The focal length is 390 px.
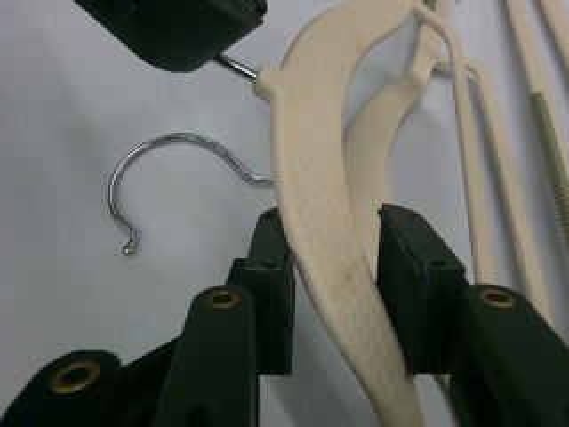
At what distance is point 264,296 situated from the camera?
2.73 inches

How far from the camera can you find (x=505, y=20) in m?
0.207

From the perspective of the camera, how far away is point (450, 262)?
66 mm

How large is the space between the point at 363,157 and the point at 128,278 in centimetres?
9.3

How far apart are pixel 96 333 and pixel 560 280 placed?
0.509ft

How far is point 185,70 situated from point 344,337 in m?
0.060

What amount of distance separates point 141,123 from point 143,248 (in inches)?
2.14

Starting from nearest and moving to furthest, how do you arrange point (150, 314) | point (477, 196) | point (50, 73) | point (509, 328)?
point (509, 328)
point (150, 314)
point (477, 196)
point (50, 73)

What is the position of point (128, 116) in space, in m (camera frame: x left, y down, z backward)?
(0.062, -0.039, -0.157)

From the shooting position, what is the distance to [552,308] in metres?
0.127

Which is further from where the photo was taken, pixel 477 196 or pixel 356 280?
pixel 477 196

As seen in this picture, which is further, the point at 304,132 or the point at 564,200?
the point at 564,200

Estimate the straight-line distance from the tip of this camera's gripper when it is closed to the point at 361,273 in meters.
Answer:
0.038

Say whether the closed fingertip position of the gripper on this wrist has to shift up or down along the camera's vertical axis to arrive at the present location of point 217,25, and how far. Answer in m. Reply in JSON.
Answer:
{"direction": "up", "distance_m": 0.040}

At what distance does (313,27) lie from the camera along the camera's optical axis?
93mm

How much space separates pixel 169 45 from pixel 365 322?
0.063 metres

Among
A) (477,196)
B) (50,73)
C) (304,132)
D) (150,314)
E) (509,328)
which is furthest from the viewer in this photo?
(50,73)

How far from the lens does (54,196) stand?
0.137 metres

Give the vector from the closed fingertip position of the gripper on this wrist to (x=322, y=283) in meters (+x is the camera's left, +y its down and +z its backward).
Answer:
(0.008, 0.006, 0.041)

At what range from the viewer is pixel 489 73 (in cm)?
18.2

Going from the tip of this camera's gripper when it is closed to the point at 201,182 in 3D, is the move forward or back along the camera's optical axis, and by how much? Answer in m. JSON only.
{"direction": "forward", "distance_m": 0.032}

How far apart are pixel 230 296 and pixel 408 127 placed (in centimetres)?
12.7

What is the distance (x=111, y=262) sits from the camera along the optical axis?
0.416ft

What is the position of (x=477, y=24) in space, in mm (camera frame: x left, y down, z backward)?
(-105, -103, -203)

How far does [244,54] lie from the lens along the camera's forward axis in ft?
0.587

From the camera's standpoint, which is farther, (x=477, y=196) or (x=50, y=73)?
(x=50, y=73)

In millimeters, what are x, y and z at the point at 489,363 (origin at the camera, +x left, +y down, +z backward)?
(-29, 21, -52)
